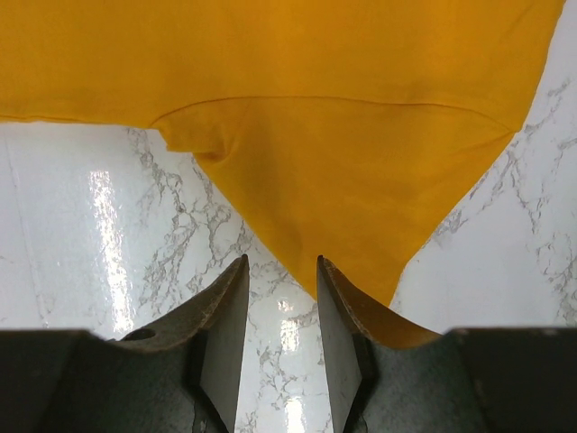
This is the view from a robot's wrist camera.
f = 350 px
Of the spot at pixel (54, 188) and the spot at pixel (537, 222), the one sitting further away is the spot at pixel (537, 222).
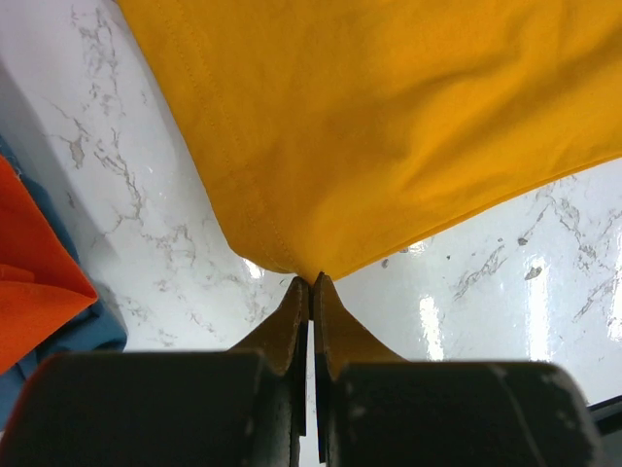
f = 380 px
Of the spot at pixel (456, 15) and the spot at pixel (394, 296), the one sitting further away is the spot at pixel (394, 296).
